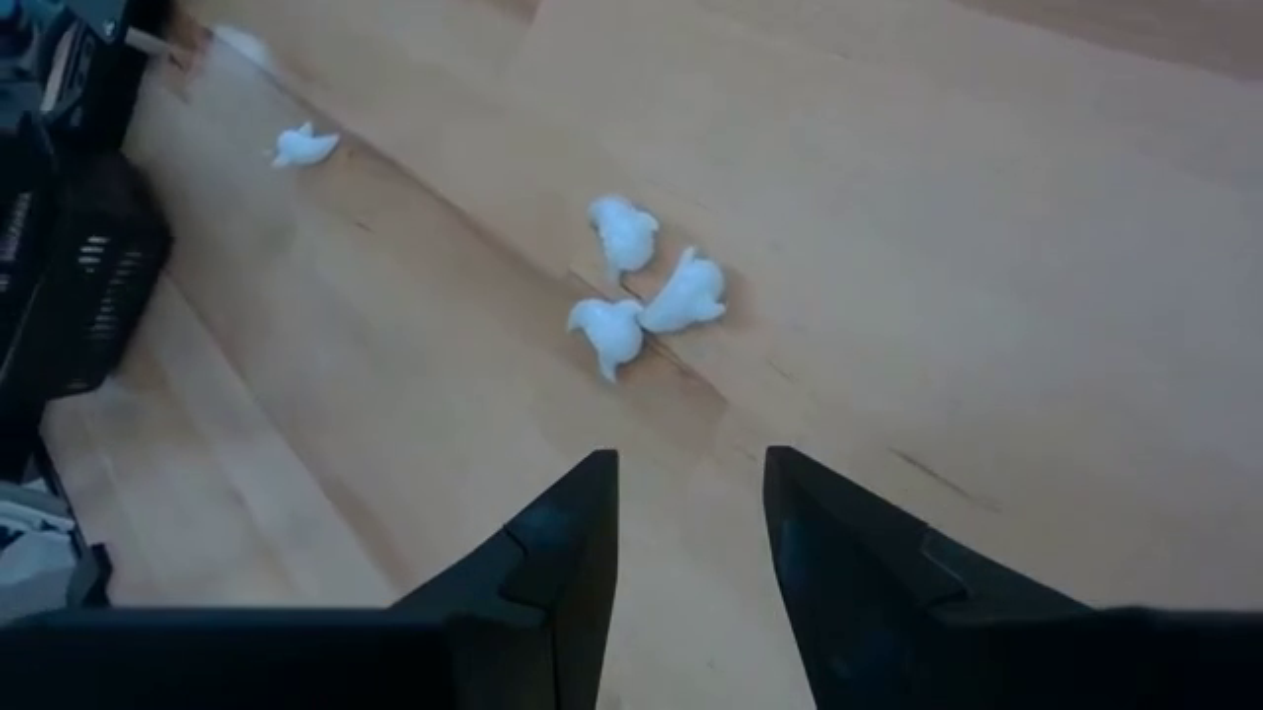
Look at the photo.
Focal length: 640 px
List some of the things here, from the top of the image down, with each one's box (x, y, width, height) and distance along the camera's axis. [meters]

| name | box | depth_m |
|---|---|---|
| white ghost figurine | [272, 122, 69, 46] | 0.296 |
| black plastic crate | [0, 154, 172, 248] | 0.348 |
| white ghost figurine | [588, 195, 71, 89] | 0.187 |
| white ghost figurine | [639, 247, 87, 86] | 0.172 |
| white ghost figurine | [568, 300, 75, 83] | 0.186 |

